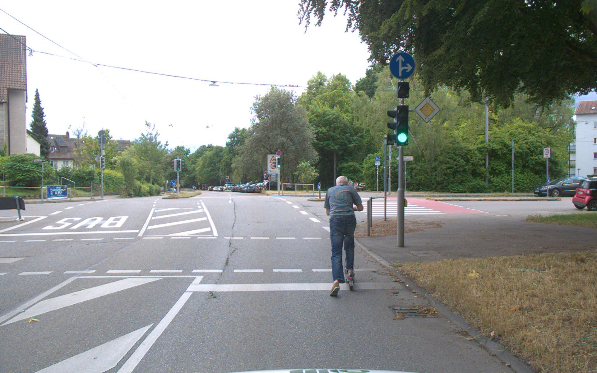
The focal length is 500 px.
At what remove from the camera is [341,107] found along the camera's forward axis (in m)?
70.2

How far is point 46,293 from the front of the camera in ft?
22.6

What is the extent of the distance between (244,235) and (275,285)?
21.5 feet

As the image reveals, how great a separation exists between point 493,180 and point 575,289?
1523 inches

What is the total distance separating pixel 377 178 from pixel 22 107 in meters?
32.0

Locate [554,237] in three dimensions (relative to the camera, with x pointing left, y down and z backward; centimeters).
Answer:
(-608, 125, -1217)

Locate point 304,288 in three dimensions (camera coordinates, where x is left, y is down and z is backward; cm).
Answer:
(-2, 146, -729)

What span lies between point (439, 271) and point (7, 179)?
1489 inches

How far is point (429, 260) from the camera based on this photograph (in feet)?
30.3

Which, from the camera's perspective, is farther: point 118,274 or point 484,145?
point 484,145

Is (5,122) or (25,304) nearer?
(25,304)

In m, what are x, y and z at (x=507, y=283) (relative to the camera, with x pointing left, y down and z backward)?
(-2.52, 1.18, -6.19)

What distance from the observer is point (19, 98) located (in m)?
43.7

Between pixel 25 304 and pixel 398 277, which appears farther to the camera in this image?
pixel 398 277

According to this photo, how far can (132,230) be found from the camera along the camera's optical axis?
49.1 ft

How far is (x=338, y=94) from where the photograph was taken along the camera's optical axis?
7064cm

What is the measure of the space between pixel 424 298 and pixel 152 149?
58108 millimetres

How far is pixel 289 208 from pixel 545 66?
42.4ft

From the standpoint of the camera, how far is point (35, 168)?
112 ft

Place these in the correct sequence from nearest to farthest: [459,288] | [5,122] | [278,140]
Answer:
1. [459,288]
2. [5,122]
3. [278,140]

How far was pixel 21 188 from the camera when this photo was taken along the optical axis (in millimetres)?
30770

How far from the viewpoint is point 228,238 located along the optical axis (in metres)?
13.2

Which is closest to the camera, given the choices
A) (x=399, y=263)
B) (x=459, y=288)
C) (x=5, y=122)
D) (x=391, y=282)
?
(x=459, y=288)
